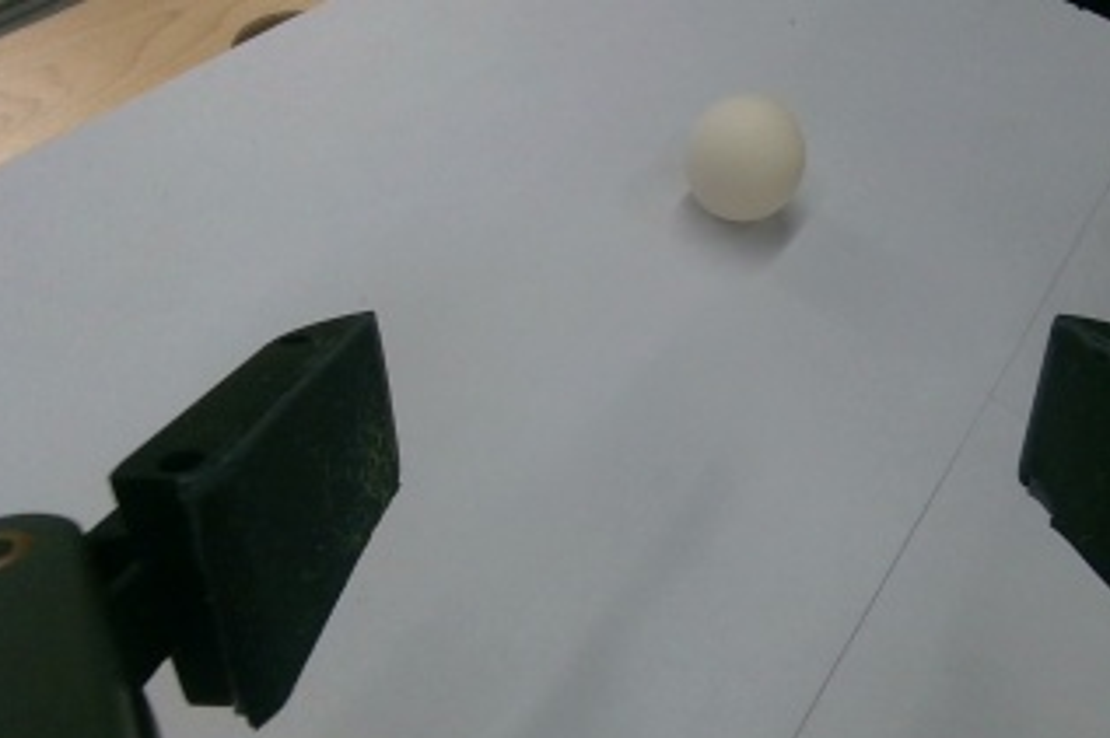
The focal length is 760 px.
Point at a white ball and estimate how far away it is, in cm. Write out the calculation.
Position in the image: (747, 148)
Edges: (745, 96), (745, 218)
Size in the image = 218 − 96 = 122 px
Real size ≈ 3.7 cm
Depth = focal length × real size / size in the image = 760 × 3.7 / 122 = 23.0 cm
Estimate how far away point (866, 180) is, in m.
0.284
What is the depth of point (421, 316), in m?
0.228
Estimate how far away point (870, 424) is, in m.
0.225
